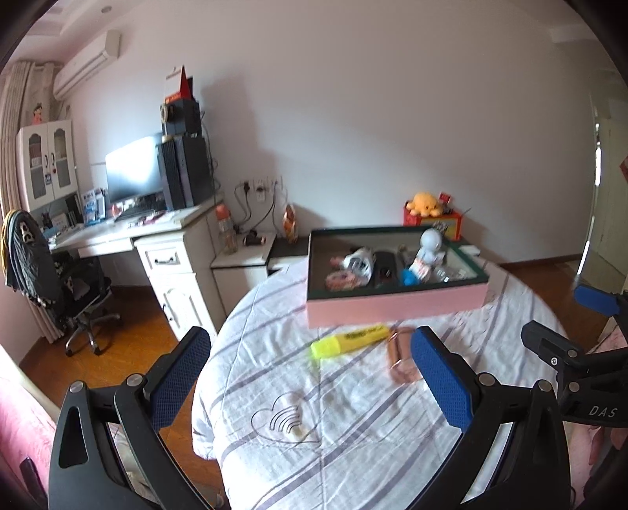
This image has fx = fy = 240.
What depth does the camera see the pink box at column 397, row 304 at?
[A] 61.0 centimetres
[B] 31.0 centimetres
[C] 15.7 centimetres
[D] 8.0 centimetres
[B]

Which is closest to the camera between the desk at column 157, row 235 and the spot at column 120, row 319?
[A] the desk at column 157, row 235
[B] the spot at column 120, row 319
[A]

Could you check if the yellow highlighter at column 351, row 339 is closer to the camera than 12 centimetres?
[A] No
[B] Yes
[A]

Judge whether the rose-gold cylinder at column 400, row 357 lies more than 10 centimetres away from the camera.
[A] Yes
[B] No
[A]

